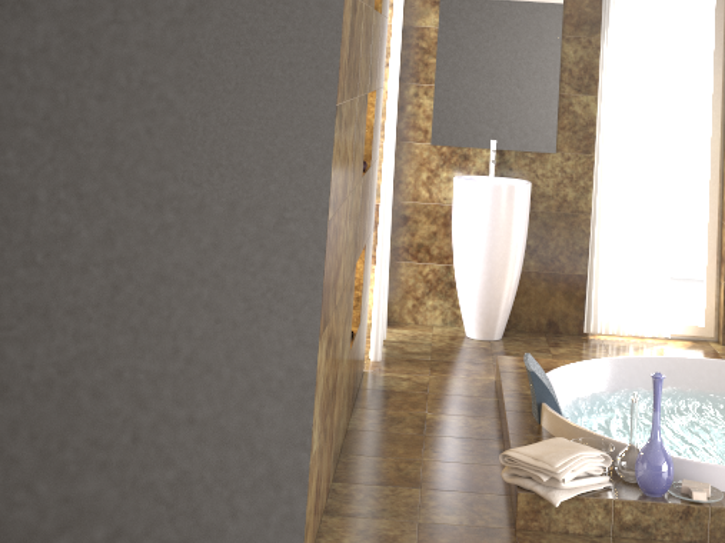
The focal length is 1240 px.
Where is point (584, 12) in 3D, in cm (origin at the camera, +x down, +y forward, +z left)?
(-154, 752, -137)

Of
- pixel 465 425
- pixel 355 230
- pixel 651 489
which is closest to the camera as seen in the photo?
pixel 651 489

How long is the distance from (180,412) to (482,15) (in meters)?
4.17

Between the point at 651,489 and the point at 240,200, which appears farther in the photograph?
the point at 651,489

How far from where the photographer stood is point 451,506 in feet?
16.1

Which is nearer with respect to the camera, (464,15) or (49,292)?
(49,292)

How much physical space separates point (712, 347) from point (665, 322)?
30 cm

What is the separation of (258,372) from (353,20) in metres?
1.18

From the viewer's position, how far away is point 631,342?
7736mm

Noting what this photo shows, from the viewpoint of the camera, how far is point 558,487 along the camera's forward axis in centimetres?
467

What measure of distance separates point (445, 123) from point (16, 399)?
408 cm

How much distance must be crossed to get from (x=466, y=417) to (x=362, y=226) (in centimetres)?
101

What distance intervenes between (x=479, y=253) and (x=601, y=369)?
4.30 ft

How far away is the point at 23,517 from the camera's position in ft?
13.7

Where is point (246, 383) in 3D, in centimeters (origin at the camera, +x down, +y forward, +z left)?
(32, 406, 35)

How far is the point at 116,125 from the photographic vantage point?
3.97 m

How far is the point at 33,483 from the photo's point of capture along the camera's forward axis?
13.6ft

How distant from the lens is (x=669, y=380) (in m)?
6.39

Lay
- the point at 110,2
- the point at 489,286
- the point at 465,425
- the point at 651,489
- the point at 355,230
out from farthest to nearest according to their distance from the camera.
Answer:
the point at 489,286 → the point at 465,425 → the point at 355,230 → the point at 651,489 → the point at 110,2

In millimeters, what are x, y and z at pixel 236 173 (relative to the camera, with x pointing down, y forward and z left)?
(-297, 3963, 393)

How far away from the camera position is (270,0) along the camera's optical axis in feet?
12.7

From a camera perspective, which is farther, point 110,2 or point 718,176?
point 718,176

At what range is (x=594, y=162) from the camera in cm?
766
